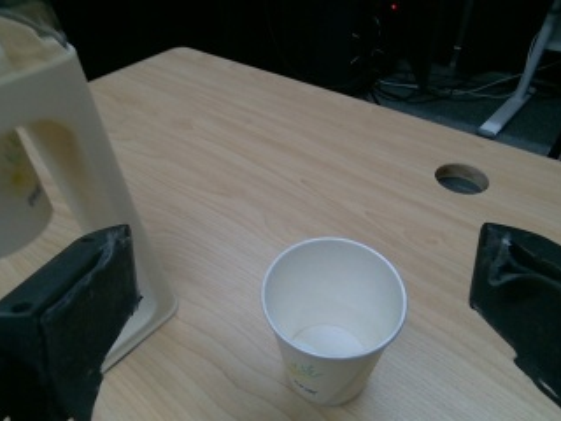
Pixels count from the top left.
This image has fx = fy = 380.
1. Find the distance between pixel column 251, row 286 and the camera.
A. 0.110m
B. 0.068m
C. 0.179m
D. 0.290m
D
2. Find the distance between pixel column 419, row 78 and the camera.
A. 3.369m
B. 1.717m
B
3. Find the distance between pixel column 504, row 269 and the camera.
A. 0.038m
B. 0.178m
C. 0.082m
C
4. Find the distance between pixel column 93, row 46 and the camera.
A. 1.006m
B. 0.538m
A
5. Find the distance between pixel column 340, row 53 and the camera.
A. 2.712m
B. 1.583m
B
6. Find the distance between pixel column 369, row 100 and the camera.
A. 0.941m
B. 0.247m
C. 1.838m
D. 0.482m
C
